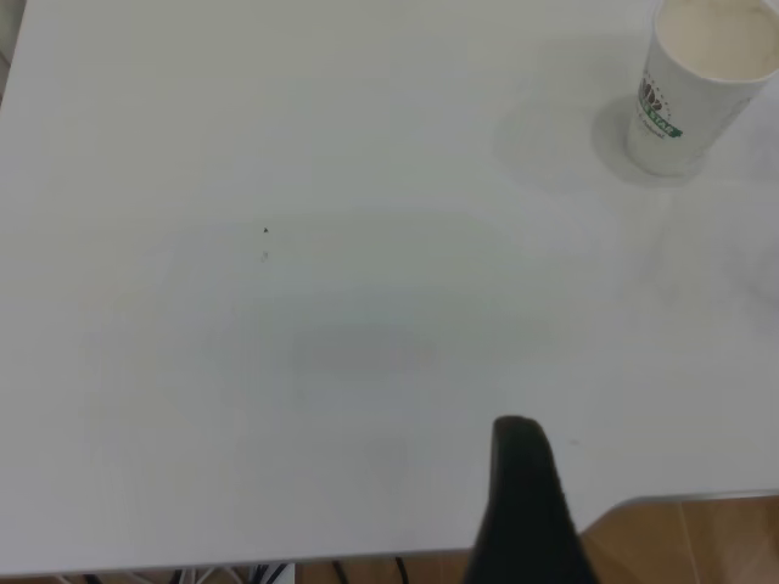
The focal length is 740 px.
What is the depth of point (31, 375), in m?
0.512
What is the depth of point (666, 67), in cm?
47.8
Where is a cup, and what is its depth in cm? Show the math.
Pixel: (698, 83)
Endpoints: (642, 72), (753, 97)
Span in pixels = √((753 − 642)² + (97 − 72)²) = 114 px
Physical span ≈ 7.1 cm
Depth = focal length × physical span ÷ span in pixels = 740 × 7.1 ÷ 114 = 46.1 cm
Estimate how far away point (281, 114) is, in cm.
60.8
